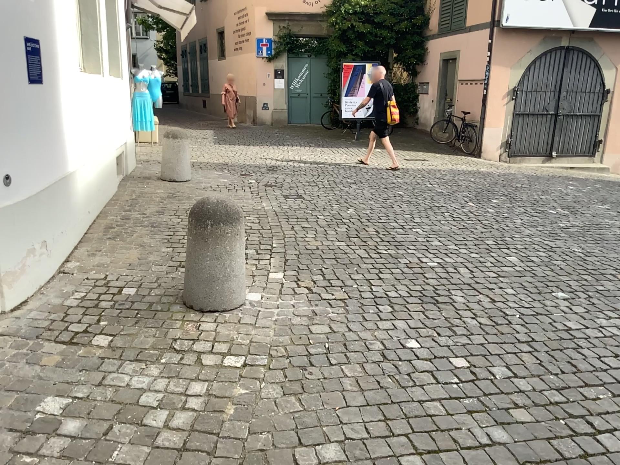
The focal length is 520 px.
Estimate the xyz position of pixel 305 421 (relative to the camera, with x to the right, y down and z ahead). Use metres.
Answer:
(0.00, 0.80, 2.18)

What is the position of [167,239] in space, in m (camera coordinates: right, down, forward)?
(-1.18, 0.06, 4.43)

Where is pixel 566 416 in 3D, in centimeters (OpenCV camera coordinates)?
(120, 84, 235)

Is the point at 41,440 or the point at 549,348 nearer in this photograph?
the point at 41,440

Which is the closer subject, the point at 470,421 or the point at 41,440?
the point at 41,440

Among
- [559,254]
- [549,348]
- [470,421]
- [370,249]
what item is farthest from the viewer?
[559,254]

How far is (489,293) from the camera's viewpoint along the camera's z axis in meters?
3.72

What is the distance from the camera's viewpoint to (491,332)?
10.2 feet

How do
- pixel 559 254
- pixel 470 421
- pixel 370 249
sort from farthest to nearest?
1. pixel 559 254
2. pixel 370 249
3. pixel 470 421

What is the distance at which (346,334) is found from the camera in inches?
116

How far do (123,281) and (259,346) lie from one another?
125 centimetres

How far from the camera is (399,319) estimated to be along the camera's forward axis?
319 cm

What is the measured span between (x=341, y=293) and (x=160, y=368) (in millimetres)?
1425

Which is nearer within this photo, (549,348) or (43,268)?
(549,348)

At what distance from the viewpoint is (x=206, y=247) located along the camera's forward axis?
304 centimetres

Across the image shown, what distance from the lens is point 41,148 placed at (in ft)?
10.8

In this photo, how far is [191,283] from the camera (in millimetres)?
3135

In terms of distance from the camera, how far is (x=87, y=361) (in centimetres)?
253

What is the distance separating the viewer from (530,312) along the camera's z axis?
3436 mm

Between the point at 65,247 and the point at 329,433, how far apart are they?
99.7 inches

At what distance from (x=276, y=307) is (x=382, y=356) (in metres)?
0.80

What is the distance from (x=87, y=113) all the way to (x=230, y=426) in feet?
11.7

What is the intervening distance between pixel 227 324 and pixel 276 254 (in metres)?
1.33
